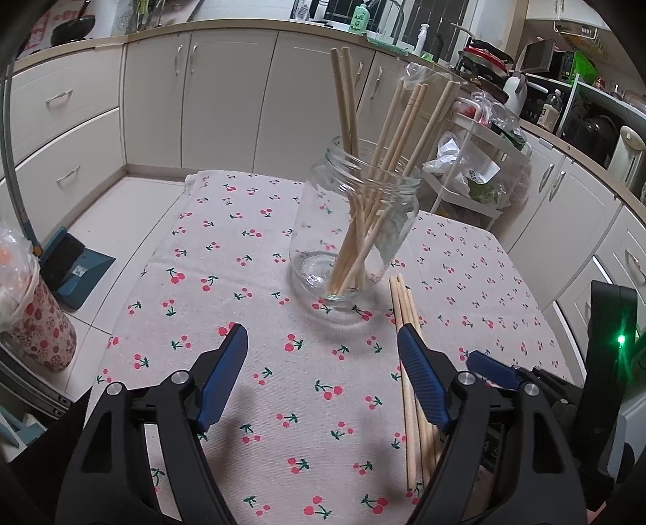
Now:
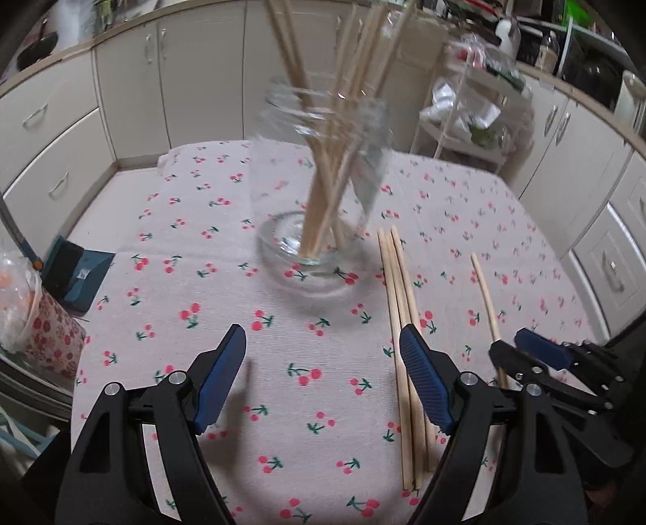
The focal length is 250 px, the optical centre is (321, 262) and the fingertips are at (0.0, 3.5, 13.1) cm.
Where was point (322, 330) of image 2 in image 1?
[343, 356]
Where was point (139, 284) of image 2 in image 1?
[175, 297]
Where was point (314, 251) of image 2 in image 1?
[340, 290]
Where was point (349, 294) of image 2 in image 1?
[365, 328]
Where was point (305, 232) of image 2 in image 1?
[335, 273]
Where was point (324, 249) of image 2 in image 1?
[347, 289]
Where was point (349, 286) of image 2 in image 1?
[364, 322]
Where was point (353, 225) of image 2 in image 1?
[371, 271]
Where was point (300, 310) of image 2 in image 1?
[325, 337]
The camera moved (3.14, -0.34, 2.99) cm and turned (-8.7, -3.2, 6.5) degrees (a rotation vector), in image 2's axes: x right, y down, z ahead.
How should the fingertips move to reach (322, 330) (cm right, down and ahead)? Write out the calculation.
Same point in image 1: (343, 356)
Lens distortion: small
Without the rotation = (343, 356) rotated by (8.7, 3.2, -6.5) degrees = (364, 312)
Shift in x = 364 − 322 = 42 px
Pixels from centre = 364 − 321 = 43 px
Depth = (focal length × move right − pixels from centre × move ahead) / shift = (250 × 3.14 − 43 × 2.99) / 42 = (785 − 128.57) / 42 = 656.43 / 42 = 15.6 cm
Right of the camera ≈ 0.1 cm
Down from the camera ≈ 4.4 cm
Offset = (right, down, depth) − fingertips = (0.1, 4.4, 15.6) − (0.0, 3.5, 13.1) = (0.1, 0.9, 2.5) cm
Between the fingers? no
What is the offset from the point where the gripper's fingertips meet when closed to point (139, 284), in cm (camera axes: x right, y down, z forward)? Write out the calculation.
Same point in image 1: (175, 297)
Lens distortion: too large to triangulate
Estimated depth ≈ 14.5 cm
Right of the camera ≈ -13.2 cm
Down from the camera ≈ 1.6 cm
Offset = (right, down, depth) − fingertips = (-13.2, 1.6, 14.5) − (0.0, 3.5, 13.1) = (-13.2, -1.9, 1.4) cm
Between the fingers? no
